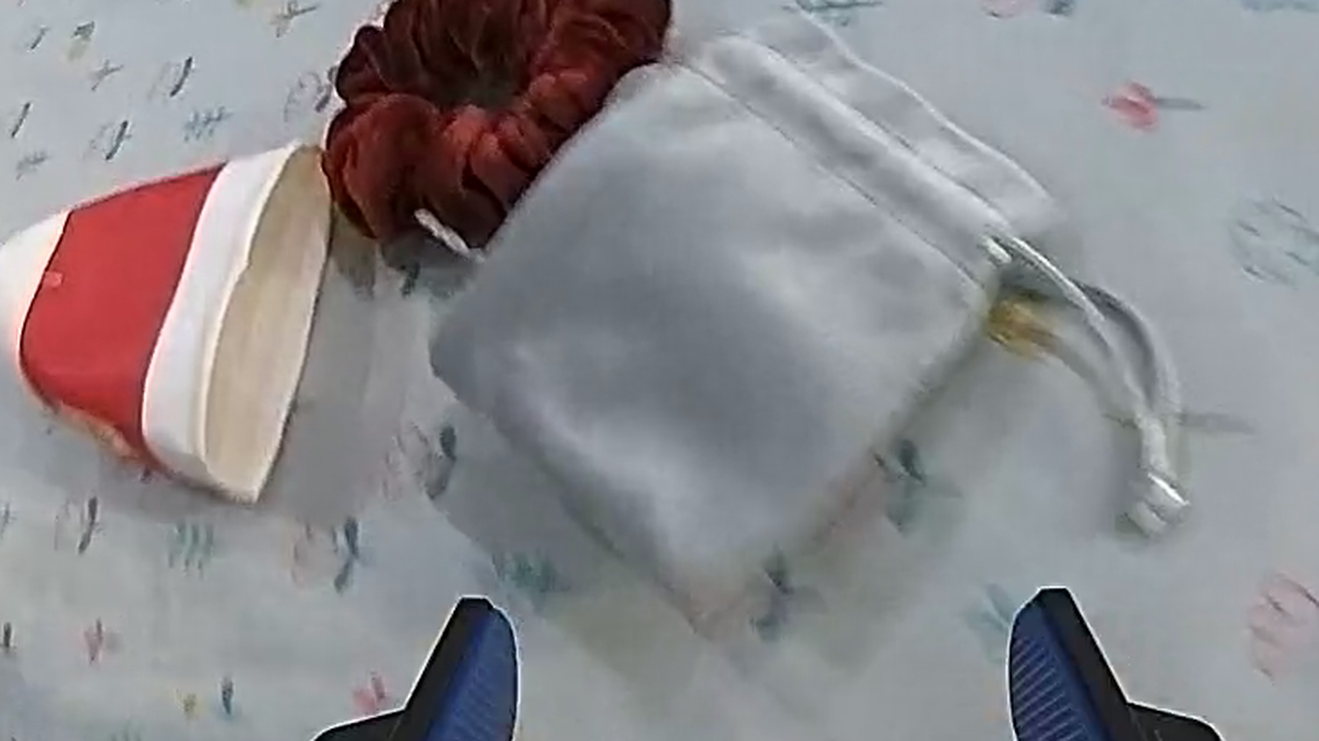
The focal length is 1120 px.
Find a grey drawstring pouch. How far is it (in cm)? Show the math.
Location: (740, 292)
Edge pixels: (653, 575), (1021, 165)
Size in the image = √((1021 - 653)² + (575 - 165)²) = 551 px
Actual size ≈ 9.4 cm
Depth = focal length · actual size / size in the image = 1120 · 9.4 / 551 = 19.1 cm
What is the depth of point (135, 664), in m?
0.23
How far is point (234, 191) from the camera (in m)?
0.24
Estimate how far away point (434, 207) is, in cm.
22.7
